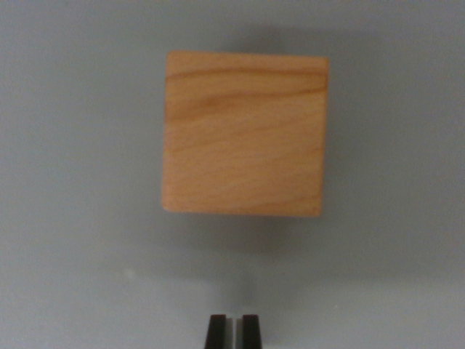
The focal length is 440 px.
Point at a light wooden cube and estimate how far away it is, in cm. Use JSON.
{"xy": [244, 134], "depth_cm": 12.0}
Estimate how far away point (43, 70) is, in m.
0.16
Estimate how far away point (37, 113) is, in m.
0.16
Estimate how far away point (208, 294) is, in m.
0.16
